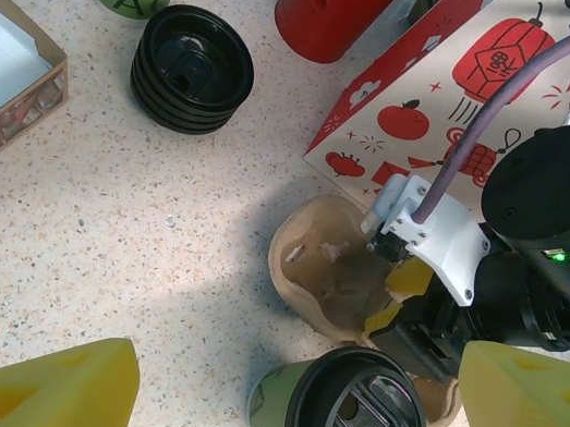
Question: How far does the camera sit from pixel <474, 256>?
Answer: about 10.2 inches

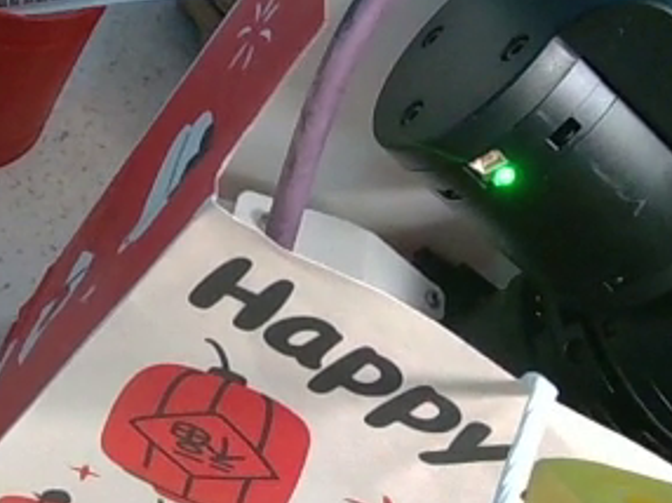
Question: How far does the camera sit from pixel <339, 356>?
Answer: about 7.1 inches

